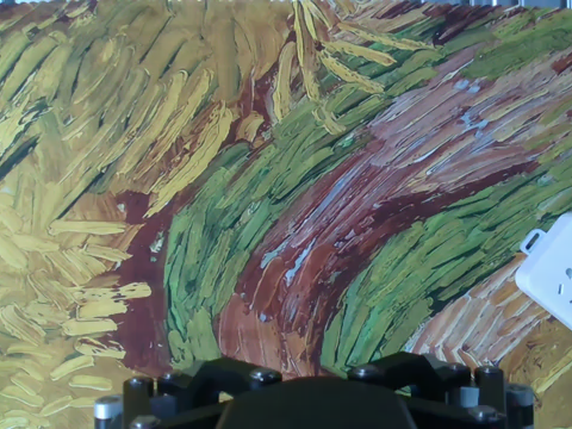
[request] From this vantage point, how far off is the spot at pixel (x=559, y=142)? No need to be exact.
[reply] 0.41 m.
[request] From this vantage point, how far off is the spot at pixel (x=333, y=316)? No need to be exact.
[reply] 0.42 m.
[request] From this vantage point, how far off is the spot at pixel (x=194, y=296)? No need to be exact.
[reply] 0.43 m.
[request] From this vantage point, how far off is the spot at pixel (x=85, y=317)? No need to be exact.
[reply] 0.43 m.
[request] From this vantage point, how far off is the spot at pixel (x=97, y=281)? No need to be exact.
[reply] 0.43 m.
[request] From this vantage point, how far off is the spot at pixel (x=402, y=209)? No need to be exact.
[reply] 0.42 m.
